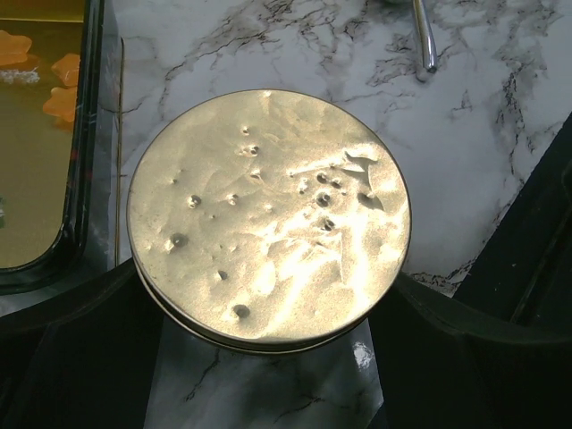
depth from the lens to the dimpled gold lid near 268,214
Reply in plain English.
The camera is separated from the dimpled gold lid near 268,214 by 0.098 m.

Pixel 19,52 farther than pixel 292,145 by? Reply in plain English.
The front-to-back separation from pixel 292,145 back to pixel 19,52 is 0.074 m.

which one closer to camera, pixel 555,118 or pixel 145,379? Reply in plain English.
The nearer to the camera, of pixel 555,118 and pixel 145,379, is pixel 145,379.

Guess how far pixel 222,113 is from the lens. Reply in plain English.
From the viewpoint of this photo, pixel 222,113 is 0.111 m away.

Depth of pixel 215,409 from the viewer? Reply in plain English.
The distance between the lens and pixel 215,409 is 0.134 m.

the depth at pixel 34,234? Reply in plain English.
From the lens, pixel 34,234 is about 0.148 m away.

